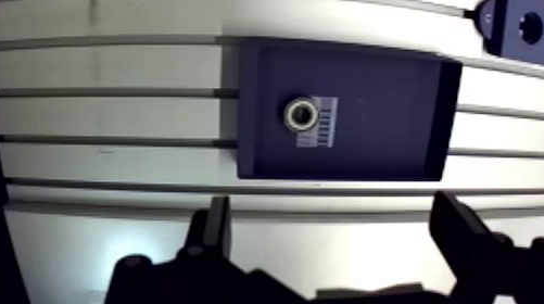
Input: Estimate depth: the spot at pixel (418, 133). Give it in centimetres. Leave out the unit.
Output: 41
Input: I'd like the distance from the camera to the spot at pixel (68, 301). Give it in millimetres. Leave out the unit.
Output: 446
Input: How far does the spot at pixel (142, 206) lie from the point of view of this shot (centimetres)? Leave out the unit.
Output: 42
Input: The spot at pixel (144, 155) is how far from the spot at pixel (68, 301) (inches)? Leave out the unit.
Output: 9
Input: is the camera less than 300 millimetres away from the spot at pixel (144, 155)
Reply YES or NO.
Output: NO
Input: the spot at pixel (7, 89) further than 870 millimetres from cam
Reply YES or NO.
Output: NO
